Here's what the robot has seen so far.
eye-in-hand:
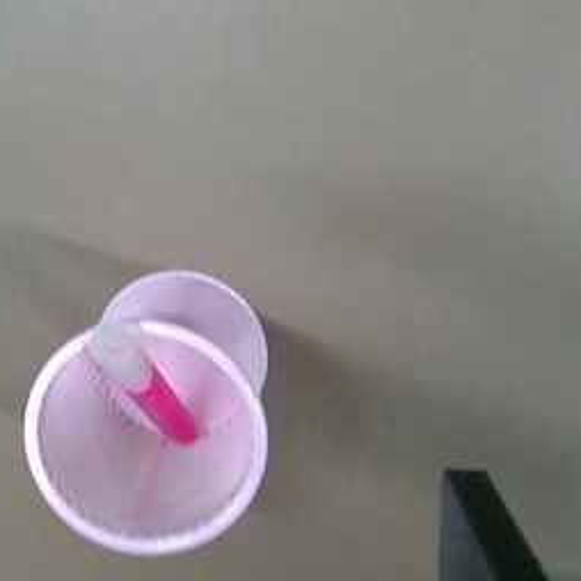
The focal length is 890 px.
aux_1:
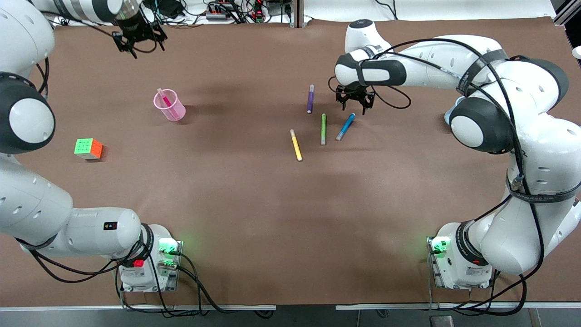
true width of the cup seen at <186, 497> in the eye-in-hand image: 12 cm
